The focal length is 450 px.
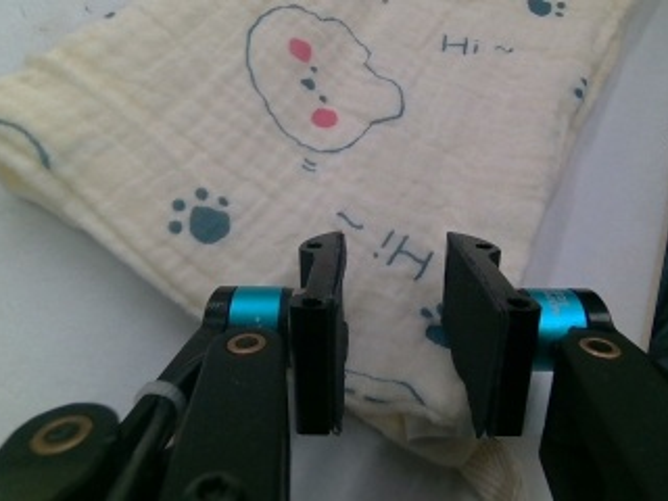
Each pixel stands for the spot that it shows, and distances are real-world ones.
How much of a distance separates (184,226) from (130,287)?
0.020 m

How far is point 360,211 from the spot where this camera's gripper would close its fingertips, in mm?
25

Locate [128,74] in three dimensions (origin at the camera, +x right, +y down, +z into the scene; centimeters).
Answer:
(-4.9, -4.2, 10.9)

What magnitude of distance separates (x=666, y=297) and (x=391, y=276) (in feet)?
0.740

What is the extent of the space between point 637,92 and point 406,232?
4.63 inches

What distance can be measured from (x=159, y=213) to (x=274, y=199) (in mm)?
29

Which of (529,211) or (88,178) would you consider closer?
(88,178)

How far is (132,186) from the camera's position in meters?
0.115

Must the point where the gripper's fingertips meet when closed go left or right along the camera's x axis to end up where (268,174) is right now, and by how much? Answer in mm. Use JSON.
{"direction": "left", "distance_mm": 32}

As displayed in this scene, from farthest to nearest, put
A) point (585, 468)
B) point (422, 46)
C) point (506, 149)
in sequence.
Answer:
point (422, 46) > point (506, 149) > point (585, 468)

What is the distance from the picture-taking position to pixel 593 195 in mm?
140

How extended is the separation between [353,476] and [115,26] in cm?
11.9

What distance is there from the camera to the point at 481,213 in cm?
13.2

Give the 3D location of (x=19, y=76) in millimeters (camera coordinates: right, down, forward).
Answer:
(-67, -37, 98)

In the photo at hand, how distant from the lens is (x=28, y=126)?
0.108m

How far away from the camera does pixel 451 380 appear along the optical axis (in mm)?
91

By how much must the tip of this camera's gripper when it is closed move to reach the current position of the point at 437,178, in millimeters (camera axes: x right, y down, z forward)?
(18, -30, 25)

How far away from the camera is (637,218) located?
13.7cm

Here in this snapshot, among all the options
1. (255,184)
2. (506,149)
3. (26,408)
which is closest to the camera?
(26,408)

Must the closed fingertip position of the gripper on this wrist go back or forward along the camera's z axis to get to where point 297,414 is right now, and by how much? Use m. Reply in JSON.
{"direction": "back", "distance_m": 0.037}

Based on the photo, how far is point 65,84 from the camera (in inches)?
3.96

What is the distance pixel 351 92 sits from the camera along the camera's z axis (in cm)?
15.0

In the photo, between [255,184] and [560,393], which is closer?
[560,393]

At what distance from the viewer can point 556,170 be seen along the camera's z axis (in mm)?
144

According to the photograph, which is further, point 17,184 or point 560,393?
point 17,184

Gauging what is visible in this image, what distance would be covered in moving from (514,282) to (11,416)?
0.115 metres

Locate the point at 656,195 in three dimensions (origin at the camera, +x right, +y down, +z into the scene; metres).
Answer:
(0.105, -0.018, 0.143)
